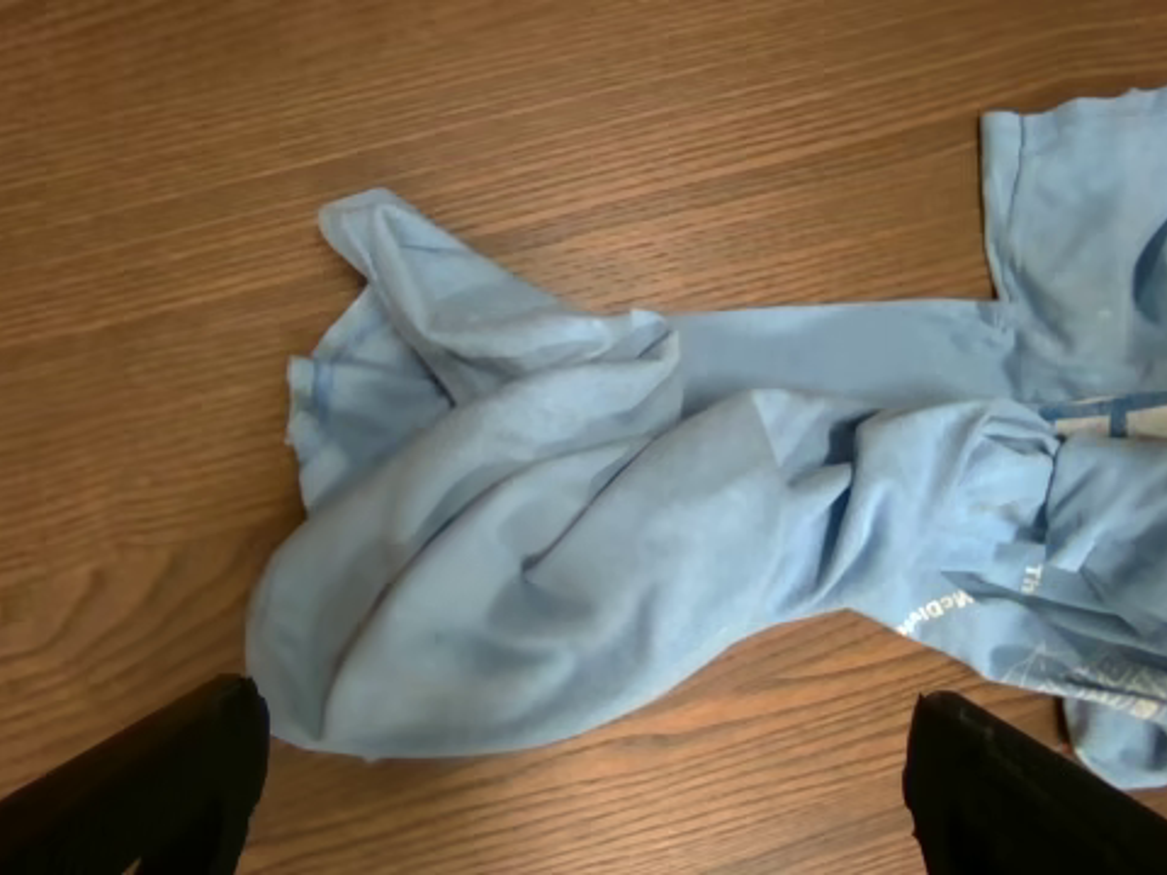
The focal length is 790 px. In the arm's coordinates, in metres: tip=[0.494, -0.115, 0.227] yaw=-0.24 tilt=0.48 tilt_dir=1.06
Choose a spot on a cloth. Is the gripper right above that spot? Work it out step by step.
Cloth: pixel (621, 487)
Where the gripper would land: (514, 531)
Offset right in the image ≈ 0.041 m
Offset up in the image ≈ 0.016 m
Image right, in the arm's axes = (cos(yaw), sin(yaw)) = (cos(-0.24), sin(-0.24)) = (0.971, -0.238)
Image up, in the arm's axes = (-sin(yaw), cos(yaw)) = (0.238, 0.971)
Move = offset right × image right + offset up × image up = 0.041 × (0.971, -0.238) + 0.016 × (0.238, 0.971) = (0.044, 0.006) m
Goal = tip + move = (0.494, -0.115) + (0.044, 0.006) = (0.538, -0.109) m
Length of the move = √(0.044² + 0.006²) = 0.044 m
Lined up (within 0.02 m)? 0.044 ≥ 0.02, so no
